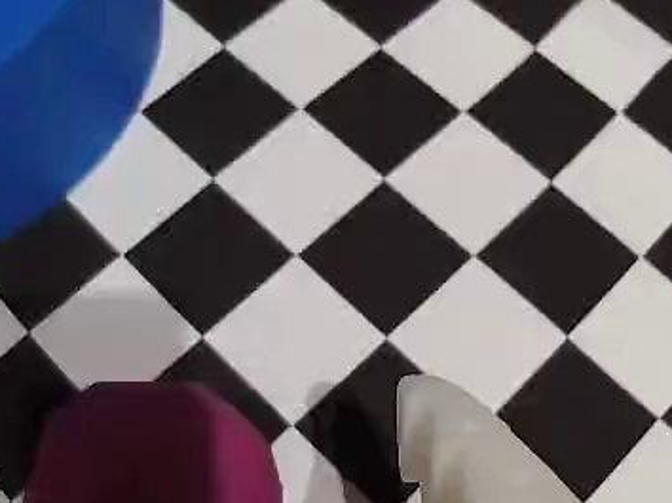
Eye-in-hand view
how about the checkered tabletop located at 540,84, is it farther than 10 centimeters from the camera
yep
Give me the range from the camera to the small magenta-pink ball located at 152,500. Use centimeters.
I'd estimate 12.3 centimeters.
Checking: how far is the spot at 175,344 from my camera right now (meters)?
Its depth is about 0.160 meters.
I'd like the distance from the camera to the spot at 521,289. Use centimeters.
16.4 centimeters or so.
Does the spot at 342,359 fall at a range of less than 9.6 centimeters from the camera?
nope
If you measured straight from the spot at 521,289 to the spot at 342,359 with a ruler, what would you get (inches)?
About 1.2 inches, straight-line.
